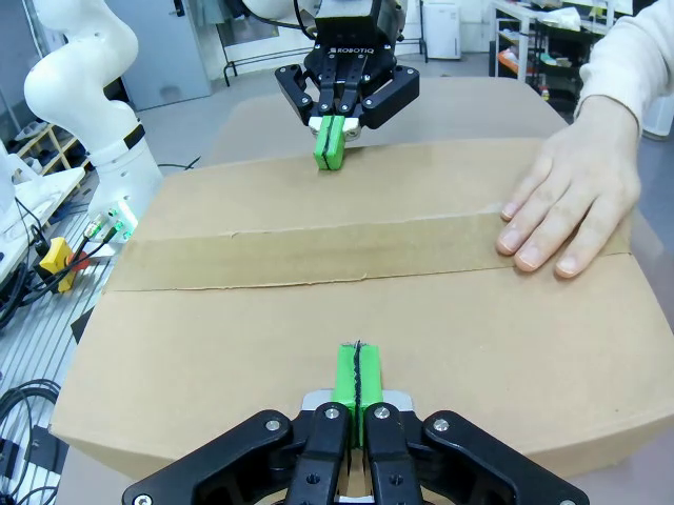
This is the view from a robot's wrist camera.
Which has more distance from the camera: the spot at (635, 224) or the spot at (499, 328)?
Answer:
the spot at (635, 224)
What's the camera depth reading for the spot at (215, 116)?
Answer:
294.5 centimeters
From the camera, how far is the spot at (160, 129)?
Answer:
298.7 centimeters
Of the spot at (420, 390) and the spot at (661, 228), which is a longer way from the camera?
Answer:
the spot at (661, 228)
